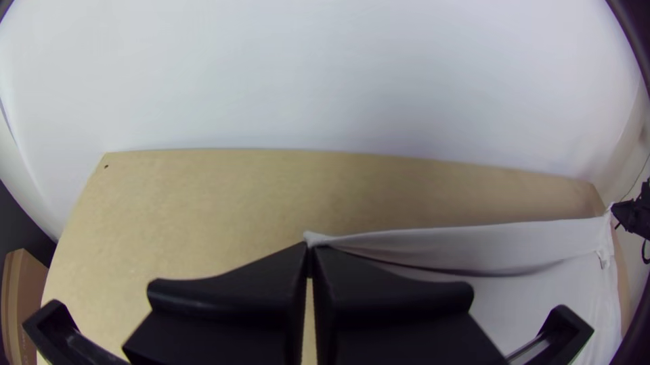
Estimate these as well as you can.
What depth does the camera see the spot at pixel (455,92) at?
Approximately 20.5 cm.
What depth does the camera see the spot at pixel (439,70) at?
Approximately 18.6 cm.
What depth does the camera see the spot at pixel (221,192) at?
Approximately 19.8 cm.
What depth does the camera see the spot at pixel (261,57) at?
Approximately 17.6 cm.
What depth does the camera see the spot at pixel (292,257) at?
Approximately 8.0 cm.
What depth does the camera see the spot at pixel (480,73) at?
Approximately 18.2 cm.
